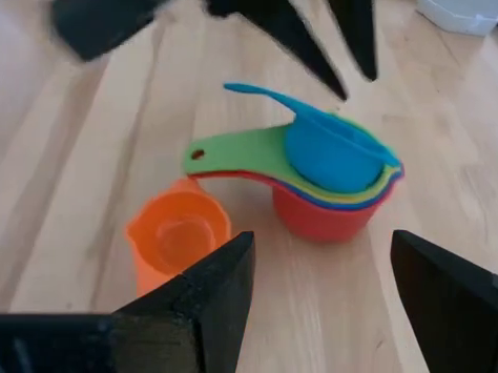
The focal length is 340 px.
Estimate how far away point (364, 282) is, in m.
0.240
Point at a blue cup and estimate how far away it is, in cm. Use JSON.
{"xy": [335, 152], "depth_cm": 20.3}
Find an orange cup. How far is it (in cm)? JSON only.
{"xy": [174, 235], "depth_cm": 23.0}
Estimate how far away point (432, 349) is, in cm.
8.1
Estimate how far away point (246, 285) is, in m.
0.090
